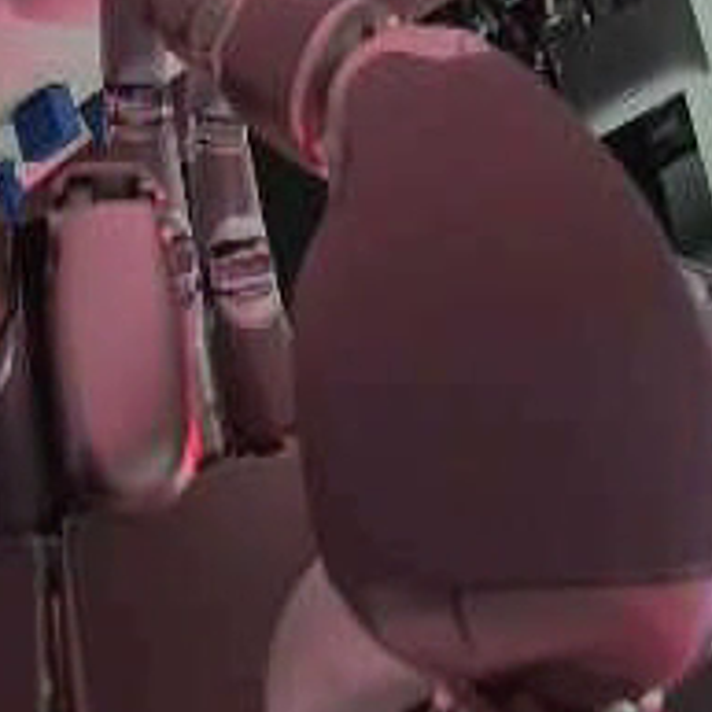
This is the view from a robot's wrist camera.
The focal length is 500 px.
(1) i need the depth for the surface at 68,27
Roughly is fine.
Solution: Around 12 centimetres
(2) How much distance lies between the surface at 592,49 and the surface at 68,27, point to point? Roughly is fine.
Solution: Around 151 centimetres
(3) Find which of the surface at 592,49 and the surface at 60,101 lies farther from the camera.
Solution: The surface at 592,49
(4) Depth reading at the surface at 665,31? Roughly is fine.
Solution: Around 114 centimetres
